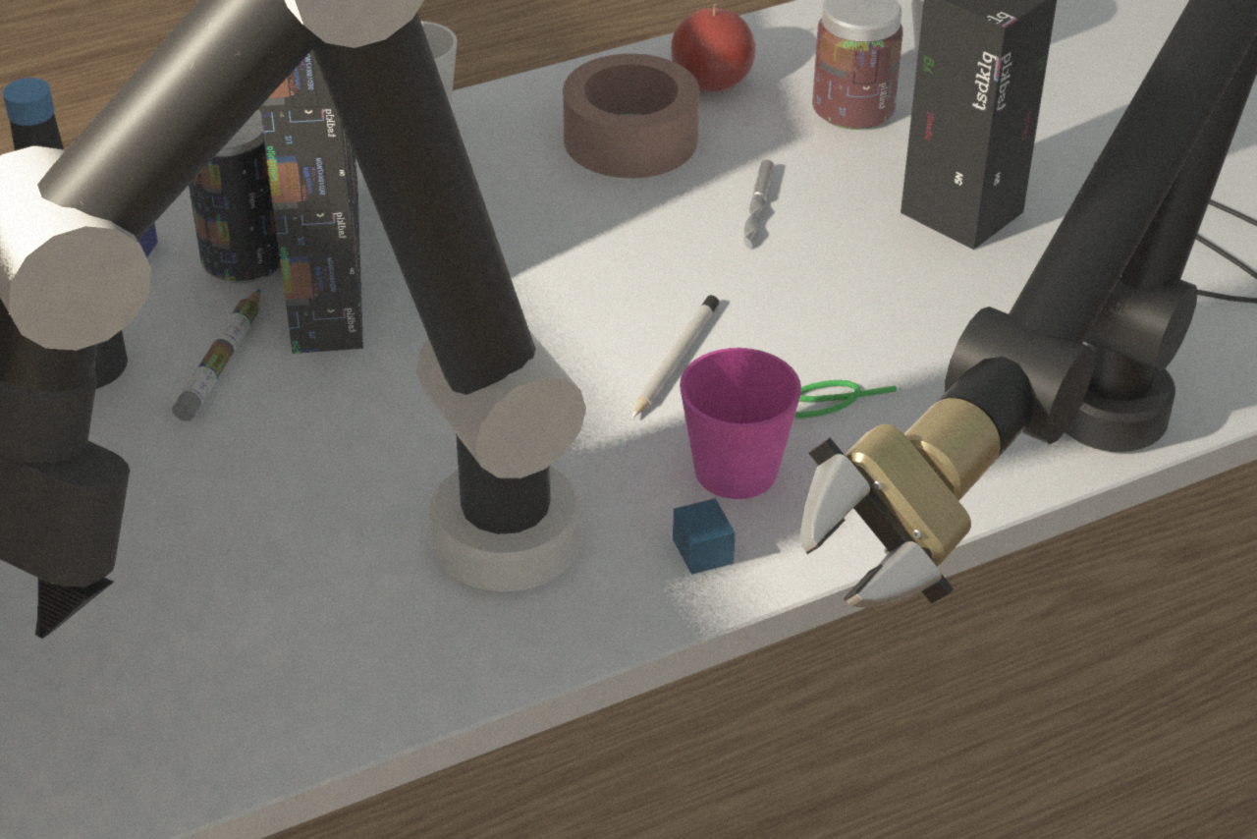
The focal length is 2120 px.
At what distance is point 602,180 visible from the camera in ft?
5.563

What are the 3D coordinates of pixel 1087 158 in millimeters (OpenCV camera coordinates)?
(373, -212, 1722)

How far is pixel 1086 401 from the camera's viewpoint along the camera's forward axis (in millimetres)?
1443

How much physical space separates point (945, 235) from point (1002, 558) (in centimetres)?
66.9

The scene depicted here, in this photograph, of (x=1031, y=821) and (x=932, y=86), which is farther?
(x=1031, y=821)

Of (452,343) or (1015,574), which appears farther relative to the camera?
(1015,574)

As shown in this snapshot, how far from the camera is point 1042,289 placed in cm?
125.7

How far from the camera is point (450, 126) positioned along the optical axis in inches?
44.64

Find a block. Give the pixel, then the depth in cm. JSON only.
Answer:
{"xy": [703, 535], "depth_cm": 135.3}

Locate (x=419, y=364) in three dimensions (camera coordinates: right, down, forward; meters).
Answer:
(-0.129, -0.034, 1.308)

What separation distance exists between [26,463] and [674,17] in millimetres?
2041

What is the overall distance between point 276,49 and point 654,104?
0.738 m

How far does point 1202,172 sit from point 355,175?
651 millimetres

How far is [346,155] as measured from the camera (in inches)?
57.77

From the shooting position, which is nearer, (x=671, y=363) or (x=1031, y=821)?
(x=671, y=363)

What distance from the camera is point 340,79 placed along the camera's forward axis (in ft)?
3.562

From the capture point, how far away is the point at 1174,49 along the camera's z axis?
130.5 cm

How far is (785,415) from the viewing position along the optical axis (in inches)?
53.89

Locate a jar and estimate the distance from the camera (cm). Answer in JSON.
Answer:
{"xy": [857, 62], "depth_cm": 170.2}
